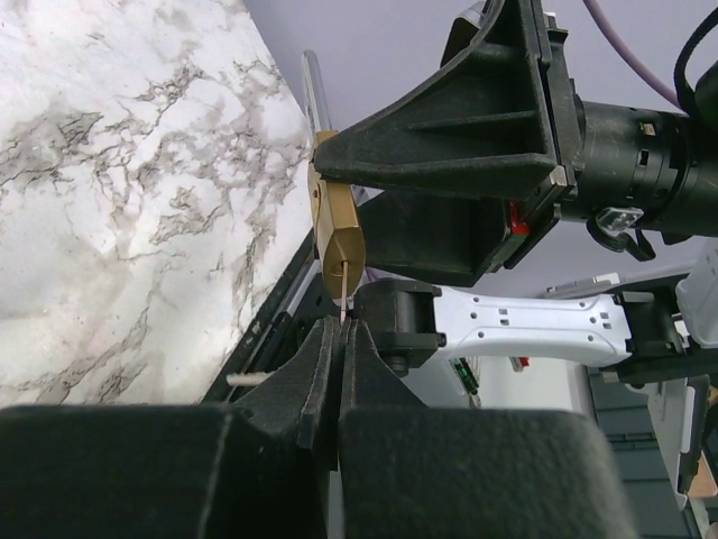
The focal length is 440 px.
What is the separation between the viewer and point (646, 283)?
0.44m

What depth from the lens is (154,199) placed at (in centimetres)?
34.8

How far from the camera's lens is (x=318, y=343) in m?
0.12

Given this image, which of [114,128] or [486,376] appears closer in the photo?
[114,128]

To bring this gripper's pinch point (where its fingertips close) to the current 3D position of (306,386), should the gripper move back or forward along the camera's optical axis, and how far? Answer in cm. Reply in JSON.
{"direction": "back", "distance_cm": 6.2}

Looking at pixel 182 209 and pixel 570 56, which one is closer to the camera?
pixel 182 209

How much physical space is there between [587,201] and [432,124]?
0.09 metres

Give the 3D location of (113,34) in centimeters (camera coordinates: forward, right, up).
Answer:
(35.1, -20.1, 19.4)

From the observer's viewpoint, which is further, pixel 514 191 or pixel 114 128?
pixel 114 128

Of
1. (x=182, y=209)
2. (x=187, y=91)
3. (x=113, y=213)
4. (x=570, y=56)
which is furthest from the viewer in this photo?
(x=570, y=56)

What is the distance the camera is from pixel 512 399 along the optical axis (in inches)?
103.66

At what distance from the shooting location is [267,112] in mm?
522

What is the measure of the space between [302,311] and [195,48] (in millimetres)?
288

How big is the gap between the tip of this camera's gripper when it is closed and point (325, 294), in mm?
376

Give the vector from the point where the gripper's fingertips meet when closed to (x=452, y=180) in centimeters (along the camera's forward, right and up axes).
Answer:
(0.2, 3.8, 5.1)

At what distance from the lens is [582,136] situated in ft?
0.59

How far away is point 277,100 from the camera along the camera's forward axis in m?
0.55

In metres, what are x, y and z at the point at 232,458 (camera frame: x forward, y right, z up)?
(0.038, -0.011, -0.016)

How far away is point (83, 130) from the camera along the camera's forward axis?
0.31 metres

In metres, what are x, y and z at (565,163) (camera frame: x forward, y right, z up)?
(0.164, 0.076, 0.042)

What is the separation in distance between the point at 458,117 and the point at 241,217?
1.029ft

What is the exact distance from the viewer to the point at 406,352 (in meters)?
0.38

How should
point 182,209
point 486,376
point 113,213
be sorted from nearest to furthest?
point 113,213 < point 182,209 < point 486,376

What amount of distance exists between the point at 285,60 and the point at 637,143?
19.91 inches

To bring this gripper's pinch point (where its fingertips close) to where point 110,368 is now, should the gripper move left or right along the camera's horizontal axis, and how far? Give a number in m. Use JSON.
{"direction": "left", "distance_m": 0.159}

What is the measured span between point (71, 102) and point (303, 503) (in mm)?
348

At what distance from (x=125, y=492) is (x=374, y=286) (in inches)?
14.68
